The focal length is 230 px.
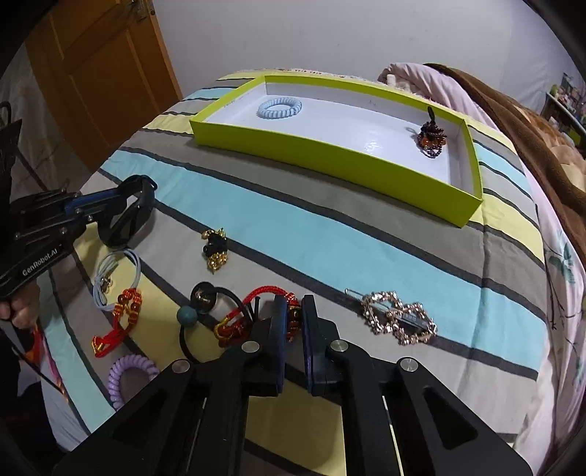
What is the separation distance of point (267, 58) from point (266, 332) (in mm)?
1309

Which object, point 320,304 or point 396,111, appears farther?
point 396,111

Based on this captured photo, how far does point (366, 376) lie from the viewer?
60 mm

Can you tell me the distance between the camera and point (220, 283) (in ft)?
0.456

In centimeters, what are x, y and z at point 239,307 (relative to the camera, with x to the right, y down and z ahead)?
(-3.0, 3.6, 12.5)

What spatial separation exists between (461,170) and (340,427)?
235mm

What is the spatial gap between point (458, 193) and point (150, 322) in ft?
0.751

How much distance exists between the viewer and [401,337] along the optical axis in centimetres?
11.1

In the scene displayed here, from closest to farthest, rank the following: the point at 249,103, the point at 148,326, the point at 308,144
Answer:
the point at 148,326
the point at 308,144
the point at 249,103

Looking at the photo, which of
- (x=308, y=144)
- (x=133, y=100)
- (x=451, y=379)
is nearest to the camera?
(x=451, y=379)

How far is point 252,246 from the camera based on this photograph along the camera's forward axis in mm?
150

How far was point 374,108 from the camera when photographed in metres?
0.231

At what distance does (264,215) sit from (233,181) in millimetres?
51

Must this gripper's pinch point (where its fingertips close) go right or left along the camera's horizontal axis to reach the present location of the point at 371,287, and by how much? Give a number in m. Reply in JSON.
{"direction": "right", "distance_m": 0.047}

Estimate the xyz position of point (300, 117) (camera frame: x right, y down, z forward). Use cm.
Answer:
(1.1, -14.9, 23.1)

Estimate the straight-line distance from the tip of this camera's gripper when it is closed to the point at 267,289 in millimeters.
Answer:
19

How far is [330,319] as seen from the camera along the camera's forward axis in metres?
0.121

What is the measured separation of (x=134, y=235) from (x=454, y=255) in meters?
0.260

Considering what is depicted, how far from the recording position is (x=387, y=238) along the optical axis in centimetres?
14.3

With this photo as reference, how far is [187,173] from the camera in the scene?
199 millimetres

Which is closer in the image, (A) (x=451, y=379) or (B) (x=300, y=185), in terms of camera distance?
(A) (x=451, y=379)

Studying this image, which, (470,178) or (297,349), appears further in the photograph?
(470,178)

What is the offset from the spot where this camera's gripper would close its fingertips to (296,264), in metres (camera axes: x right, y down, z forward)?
(0.002, -0.025, 0.011)

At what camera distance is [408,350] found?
10.6 centimetres

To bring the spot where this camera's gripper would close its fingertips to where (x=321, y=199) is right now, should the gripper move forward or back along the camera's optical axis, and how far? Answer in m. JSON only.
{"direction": "forward", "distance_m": 0.036}

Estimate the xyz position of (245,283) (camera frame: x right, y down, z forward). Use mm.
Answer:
(-29, 23, 137)

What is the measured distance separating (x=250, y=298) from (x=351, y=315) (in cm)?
6.0
